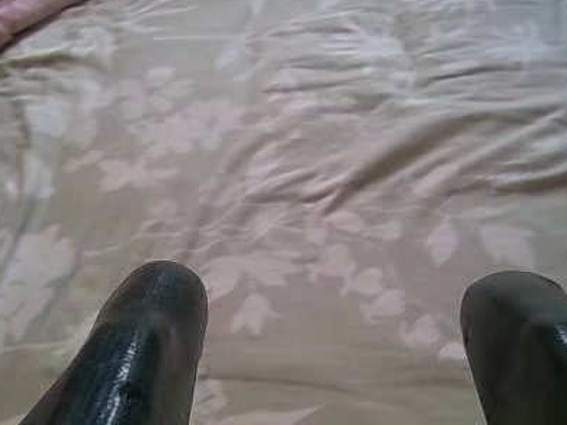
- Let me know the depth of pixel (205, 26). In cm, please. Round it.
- 60 cm
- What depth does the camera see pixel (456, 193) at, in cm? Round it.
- 40 cm
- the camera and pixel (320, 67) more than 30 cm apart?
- yes
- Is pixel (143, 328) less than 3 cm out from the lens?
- no
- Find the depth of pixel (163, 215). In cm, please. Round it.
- 45 cm
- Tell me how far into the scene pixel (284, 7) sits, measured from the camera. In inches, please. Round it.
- 23 in
